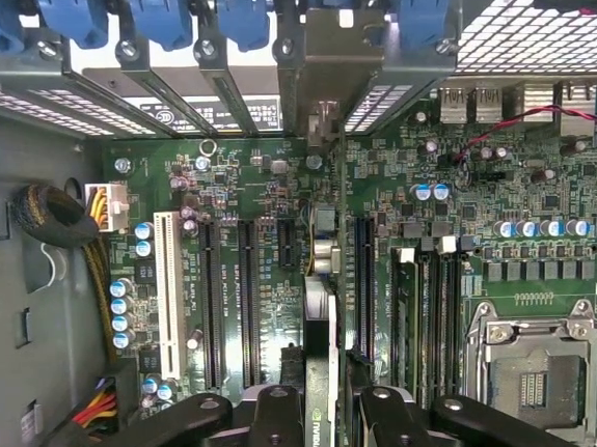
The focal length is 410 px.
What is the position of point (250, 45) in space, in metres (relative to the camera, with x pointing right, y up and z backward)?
(-0.012, 0.044, -0.100)

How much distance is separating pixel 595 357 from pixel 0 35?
293 mm

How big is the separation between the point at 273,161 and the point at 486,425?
0.160 meters

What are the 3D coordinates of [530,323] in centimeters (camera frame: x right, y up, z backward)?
(12.7, -5.5, -22.0)

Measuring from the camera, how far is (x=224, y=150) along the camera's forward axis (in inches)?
8.50

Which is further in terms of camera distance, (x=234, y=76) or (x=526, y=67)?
(x=526, y=67)

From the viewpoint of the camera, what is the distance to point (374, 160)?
217 millimetres

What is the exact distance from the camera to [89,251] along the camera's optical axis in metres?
0.205

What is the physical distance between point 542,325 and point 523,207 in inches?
2.58

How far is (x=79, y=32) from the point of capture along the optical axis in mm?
96

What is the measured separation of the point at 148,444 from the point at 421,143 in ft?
0.611

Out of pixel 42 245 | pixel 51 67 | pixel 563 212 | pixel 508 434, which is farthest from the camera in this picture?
pixel 563 212

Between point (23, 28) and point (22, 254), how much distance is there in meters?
0.094

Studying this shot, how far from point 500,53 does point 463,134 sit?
0.062m

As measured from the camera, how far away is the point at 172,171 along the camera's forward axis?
215 mm

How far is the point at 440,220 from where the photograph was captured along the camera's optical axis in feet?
0.717

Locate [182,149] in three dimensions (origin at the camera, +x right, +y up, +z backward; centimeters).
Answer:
(-6.1, 3.9, -21.5)

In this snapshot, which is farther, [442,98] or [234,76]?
[442,98]

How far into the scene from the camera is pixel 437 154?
0.216m

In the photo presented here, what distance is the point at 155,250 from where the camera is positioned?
21.3cm

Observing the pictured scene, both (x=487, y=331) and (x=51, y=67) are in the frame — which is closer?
(x=51, y=67)

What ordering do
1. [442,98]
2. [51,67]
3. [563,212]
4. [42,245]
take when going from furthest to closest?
[563,212] → [442,98] → [42,245] → [51,67]

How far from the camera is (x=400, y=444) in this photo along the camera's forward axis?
0.259ft
